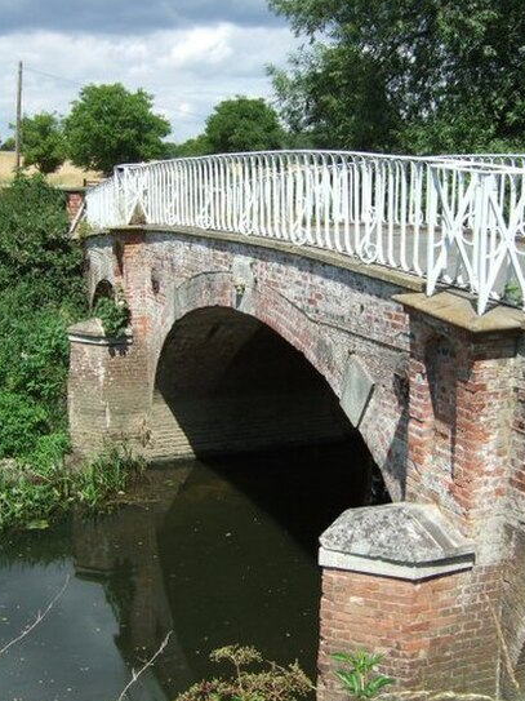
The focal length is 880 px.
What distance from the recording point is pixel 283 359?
14.8 m

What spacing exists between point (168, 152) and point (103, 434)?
118ft

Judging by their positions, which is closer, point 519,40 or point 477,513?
point 477,513

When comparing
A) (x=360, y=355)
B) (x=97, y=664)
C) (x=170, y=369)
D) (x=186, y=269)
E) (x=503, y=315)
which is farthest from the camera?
(x=170, y=369)

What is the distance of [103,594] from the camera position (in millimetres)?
10545

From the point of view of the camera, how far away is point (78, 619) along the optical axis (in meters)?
9.79

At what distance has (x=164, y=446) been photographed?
14.3 m

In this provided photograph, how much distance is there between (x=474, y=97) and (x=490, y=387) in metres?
11.1

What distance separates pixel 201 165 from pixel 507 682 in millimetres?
6912

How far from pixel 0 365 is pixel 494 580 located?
1083 cm

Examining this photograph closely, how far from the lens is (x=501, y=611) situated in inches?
226

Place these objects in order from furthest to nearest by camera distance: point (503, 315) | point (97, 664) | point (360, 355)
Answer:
point (97, 664), point (360, 355), point (503, 315)

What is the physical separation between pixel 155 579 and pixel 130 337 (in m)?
4.33

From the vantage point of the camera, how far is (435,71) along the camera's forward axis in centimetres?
1645

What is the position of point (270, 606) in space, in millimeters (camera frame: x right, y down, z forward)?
(87, 2875, 9863)

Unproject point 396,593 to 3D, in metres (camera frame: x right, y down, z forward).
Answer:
(0.85, 1.54, 5.57)

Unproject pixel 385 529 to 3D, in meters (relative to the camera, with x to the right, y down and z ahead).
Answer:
(0.79, 1.15, 5.67)

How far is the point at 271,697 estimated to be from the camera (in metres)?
6.03

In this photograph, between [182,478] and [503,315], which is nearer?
[503,315]

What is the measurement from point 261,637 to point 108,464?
487 centimetres

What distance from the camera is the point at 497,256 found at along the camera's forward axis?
17.4ft

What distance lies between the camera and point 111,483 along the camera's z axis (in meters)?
13.0

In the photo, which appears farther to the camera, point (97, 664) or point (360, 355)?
point (97, 664)
